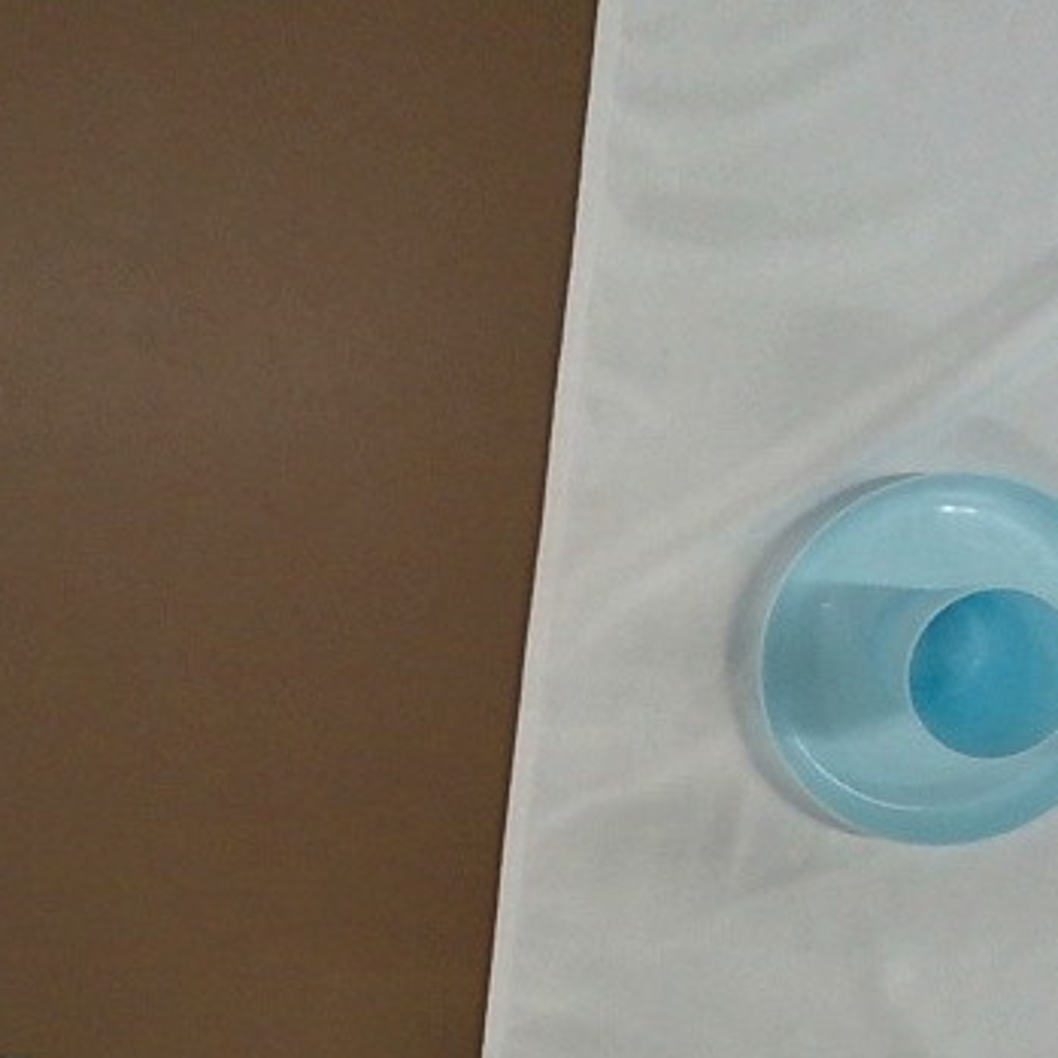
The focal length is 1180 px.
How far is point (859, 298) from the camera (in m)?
0.556
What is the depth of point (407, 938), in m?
0.625
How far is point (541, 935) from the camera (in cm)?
62.2
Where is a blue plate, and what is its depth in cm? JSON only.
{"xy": [929, 538], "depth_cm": 57.3}
